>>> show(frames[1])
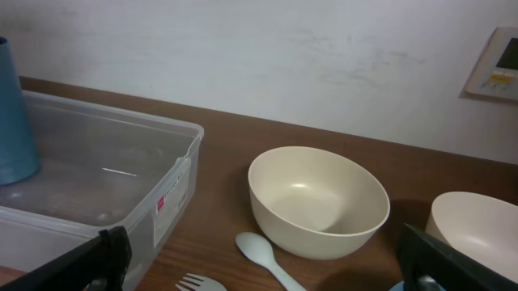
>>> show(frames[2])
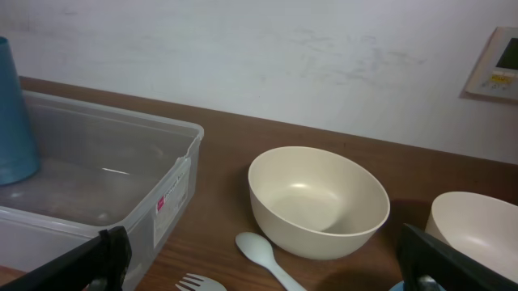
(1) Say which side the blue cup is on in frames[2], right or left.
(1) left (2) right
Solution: 1
